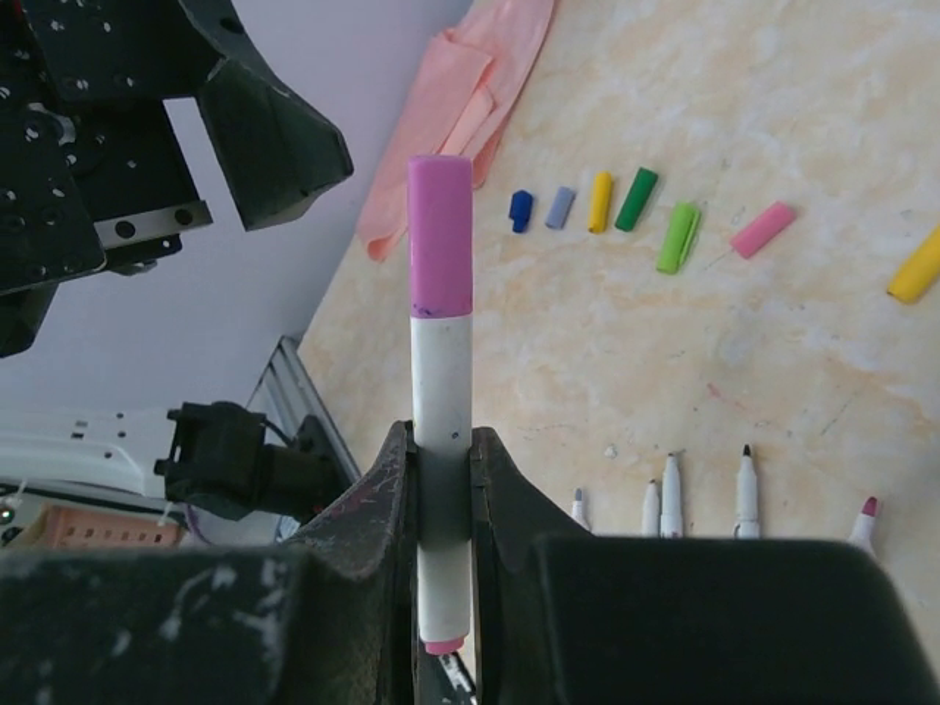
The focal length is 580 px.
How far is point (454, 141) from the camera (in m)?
0.595
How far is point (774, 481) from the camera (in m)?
0.252
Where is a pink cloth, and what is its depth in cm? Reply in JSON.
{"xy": [475, 69], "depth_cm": 60.4}
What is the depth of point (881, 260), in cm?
24.8
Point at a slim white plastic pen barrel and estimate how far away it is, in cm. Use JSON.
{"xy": [438, 179], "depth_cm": 10.4}
